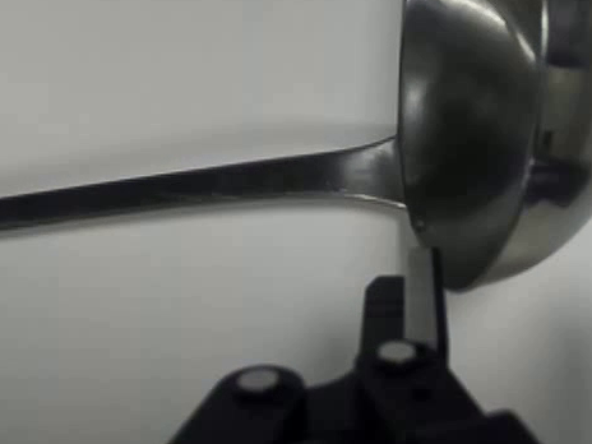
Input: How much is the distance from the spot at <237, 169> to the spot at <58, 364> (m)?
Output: 0.07m
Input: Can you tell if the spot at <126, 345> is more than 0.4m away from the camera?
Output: no
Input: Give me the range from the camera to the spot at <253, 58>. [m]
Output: 0.23m
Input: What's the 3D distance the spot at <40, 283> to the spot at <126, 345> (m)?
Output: 0.03m
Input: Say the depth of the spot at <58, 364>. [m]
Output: 0.24m
